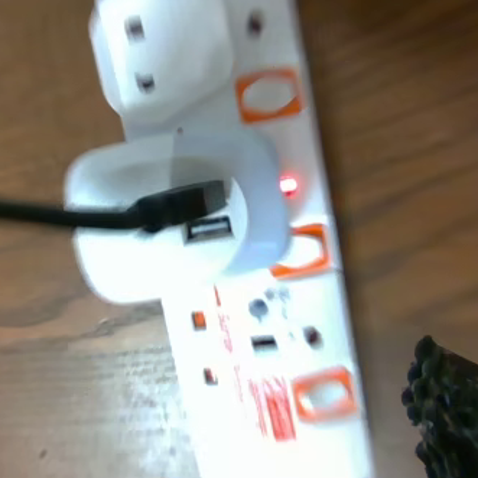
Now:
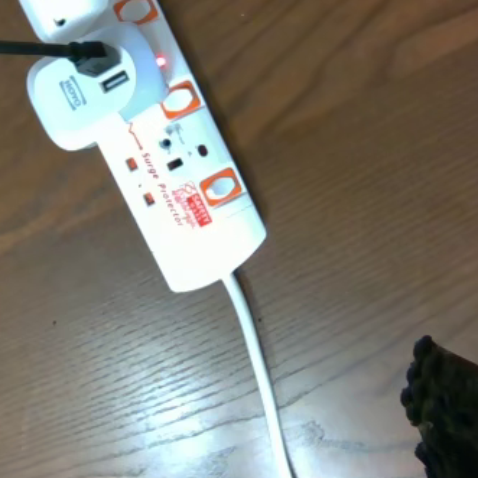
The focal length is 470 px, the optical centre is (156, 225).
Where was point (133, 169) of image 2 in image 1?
[199, 328]
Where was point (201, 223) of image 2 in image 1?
[279, 435]
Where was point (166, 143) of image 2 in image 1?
[260, 307]
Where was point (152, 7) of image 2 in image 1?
[295, 95]
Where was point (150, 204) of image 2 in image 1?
[211, 384]
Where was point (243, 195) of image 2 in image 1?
[355, 418]
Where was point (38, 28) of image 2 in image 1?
[110, 88]
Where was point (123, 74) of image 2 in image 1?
[224, 221]
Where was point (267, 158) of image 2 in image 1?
[404, 354]
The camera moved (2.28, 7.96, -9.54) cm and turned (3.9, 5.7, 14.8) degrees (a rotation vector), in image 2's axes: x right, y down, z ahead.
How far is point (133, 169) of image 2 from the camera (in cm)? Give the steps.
In image 1: (199, 328)
Lens distortion: small
Without the rotation = (199, 328) rotated by (-3.9, -5.7, -14.8) degrees = (182, 352)
Parallax in y = 352 - 169 = 183 px
Pixels from centre = 352 - 225 = 127 px
Depth = (focal length × move down - pixels from centre × move ahead) / parallax = (470 × 7.96 - 127 × (-9.54)) / 183 = (3741.2 - (-1211.58)) / 183 = 4952.78 / 183 = 27.1 cm
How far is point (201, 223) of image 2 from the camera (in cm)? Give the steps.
In image 1: (279, 435)
Lens distortion: small
Without the rotation = (279, 435) rotated by (-3.9, -5.7, -14.8) degrees = (287, 435)
Parallax in y = 435 - 223 = 212 px
Pixels from centre = 435 - 225 = 210 px
Depth = (focal length × move down - pixels from centre × move ahead) / parallax = (470 × 7.96 - 210 × (-9.54)) / 212 = (3741.2 - (-2003.4)) / 212 = 5744.6 / 212 = 27.1 cm
